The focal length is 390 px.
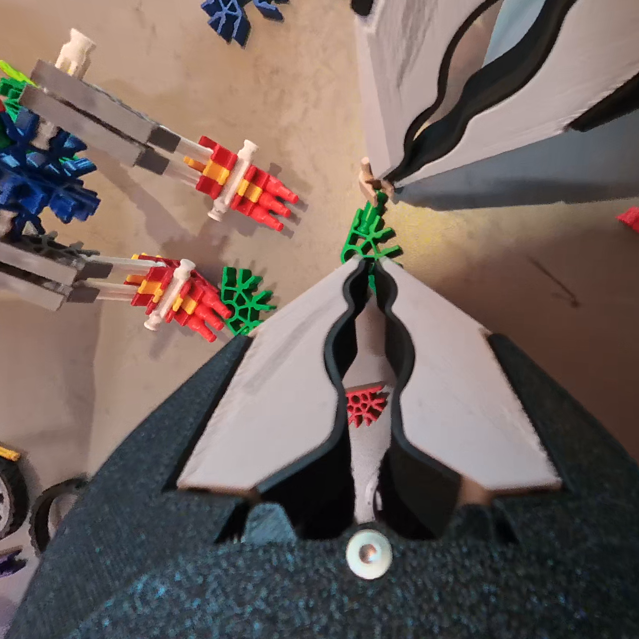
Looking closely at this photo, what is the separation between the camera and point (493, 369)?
0.267 ft

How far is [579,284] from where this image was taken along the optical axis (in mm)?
128

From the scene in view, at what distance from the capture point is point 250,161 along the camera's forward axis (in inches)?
6.12

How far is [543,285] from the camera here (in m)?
0.13

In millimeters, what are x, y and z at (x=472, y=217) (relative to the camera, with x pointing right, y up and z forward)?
(59, 39, 141)

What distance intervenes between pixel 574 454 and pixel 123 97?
0.23 meters

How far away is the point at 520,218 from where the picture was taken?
0.13 metres

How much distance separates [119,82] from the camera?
0.20 meters

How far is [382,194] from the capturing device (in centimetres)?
15.1

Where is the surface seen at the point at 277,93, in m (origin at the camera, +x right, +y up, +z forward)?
(-0.016, 0.097, 0.167)

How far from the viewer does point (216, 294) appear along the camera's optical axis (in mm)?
176

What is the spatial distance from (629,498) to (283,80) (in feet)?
0.59

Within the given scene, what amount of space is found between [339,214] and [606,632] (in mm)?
145

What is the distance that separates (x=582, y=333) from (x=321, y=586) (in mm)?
126

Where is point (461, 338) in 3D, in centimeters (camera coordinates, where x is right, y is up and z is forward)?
(3.4, -0.4, 9.1)

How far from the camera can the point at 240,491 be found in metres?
0.07
